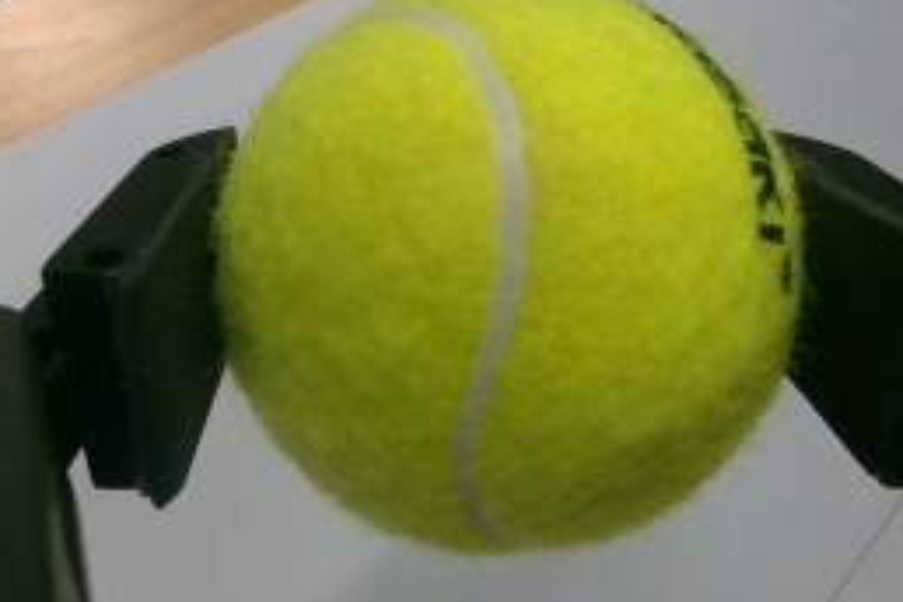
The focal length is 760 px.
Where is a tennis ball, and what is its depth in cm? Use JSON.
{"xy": [509, 222], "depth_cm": 7.4}
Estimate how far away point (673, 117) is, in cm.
8.0
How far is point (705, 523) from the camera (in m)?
0.234
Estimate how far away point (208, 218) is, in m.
0.095
